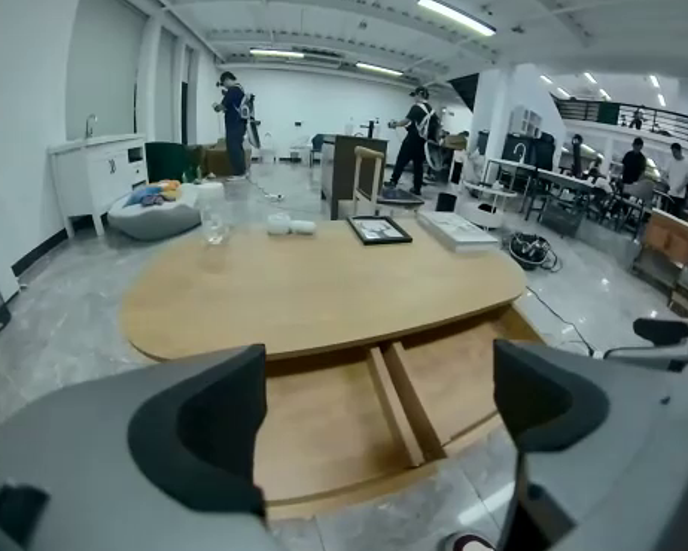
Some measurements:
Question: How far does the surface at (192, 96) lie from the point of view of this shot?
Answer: The depth is 341.8 cm.

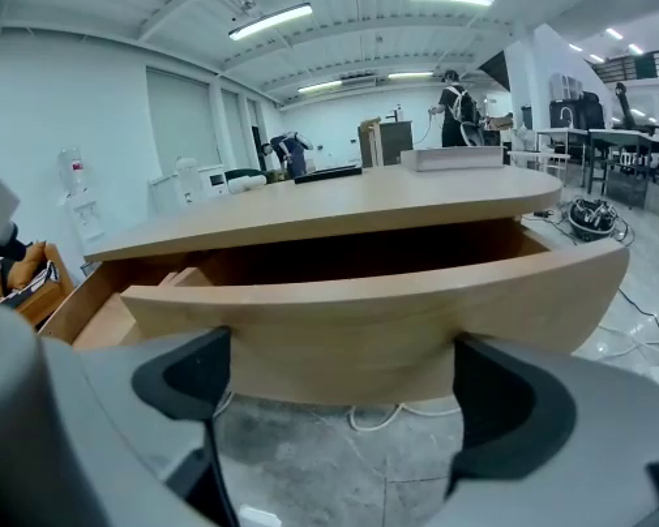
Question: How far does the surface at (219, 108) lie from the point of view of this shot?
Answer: The depth is 289.7 cm.

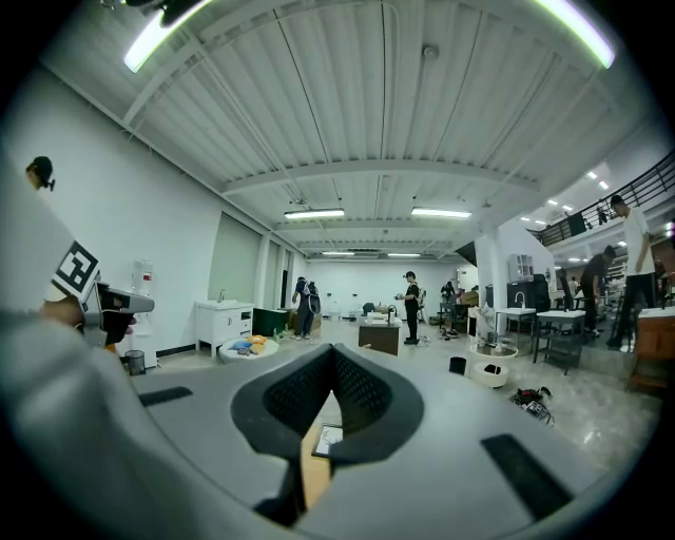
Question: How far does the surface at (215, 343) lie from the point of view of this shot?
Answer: The depth is 193.9 cm.

